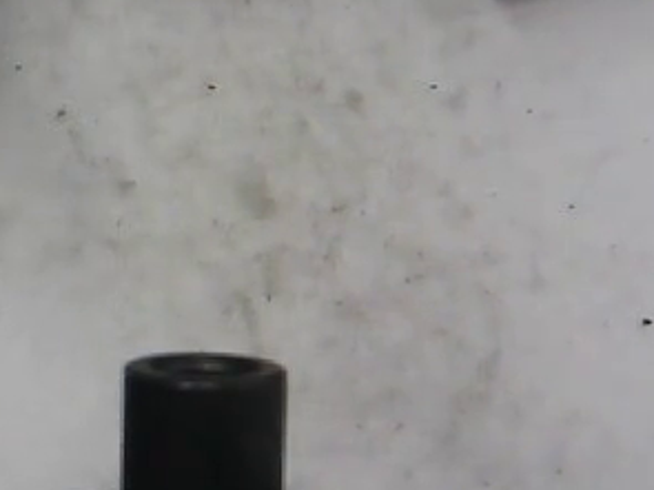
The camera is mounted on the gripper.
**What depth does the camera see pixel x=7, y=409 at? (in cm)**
33.8 cm

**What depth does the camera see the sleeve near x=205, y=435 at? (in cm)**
10.9 cm

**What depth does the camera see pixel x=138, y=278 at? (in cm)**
36.1 cm

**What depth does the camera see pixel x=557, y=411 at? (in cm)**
40.0 cm

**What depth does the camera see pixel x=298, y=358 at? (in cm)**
37.3 cm

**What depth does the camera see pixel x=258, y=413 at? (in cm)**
11.1 cm

